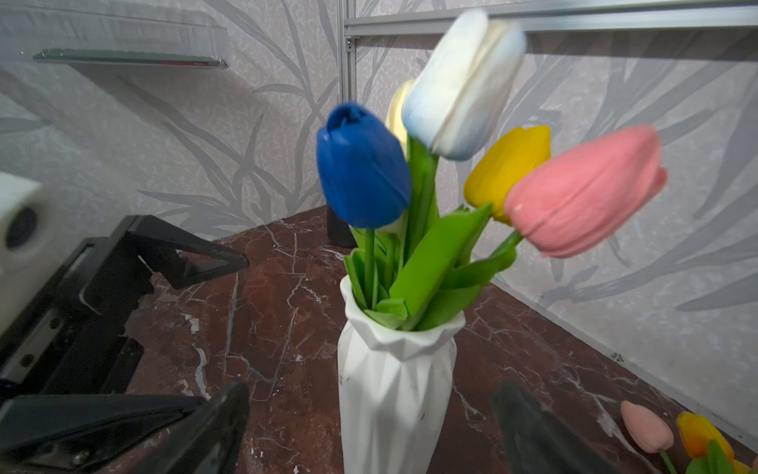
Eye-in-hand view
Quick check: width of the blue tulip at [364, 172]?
The breadth of the blue tulip at [364, 172] is about 3.0cm.

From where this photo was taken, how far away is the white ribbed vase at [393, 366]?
The z-distance from the camera to the white ribbed vase at [393, 366] is 14.4cm.

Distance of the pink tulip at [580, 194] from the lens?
The pink tulip at [580, 194] sits 8.2cm from the camera.

